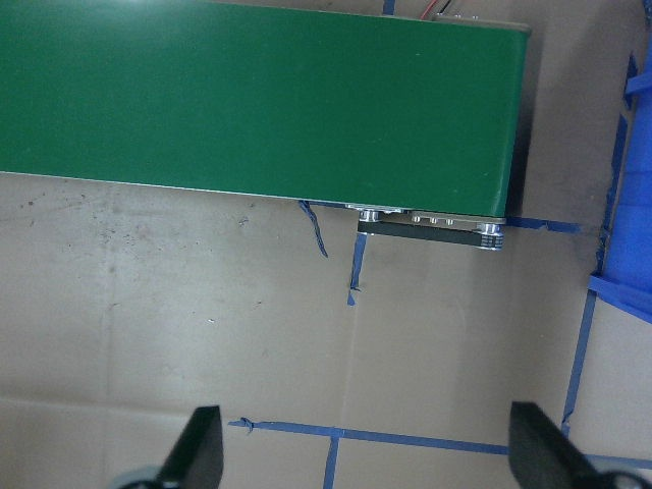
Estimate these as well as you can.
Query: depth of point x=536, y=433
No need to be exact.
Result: 13 cm
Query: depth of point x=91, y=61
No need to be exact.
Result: 39 cm
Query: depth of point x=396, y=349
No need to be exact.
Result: 49 cm
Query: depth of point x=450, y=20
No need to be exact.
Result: 42 cm
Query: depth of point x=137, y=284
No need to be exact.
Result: 48 cm
